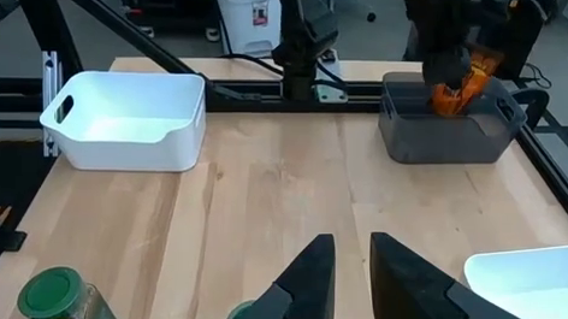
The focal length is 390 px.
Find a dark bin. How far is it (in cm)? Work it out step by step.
Location: (468, 137)
Opposite edges: (379, 118), (525, 118)
Apparent size = 525 - 379 = 146 px
Physical size: about 21.2 cm
Depth = focal length * physical size / apparent size = 390 * 21.2 / 146 = 56.6 cm
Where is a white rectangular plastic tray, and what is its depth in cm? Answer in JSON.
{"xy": [131, 129], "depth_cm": 60.6}
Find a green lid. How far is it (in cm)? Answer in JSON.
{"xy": [48, 295], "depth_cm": 30.1}
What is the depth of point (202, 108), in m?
0.580
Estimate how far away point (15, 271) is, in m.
0.430
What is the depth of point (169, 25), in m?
2.591
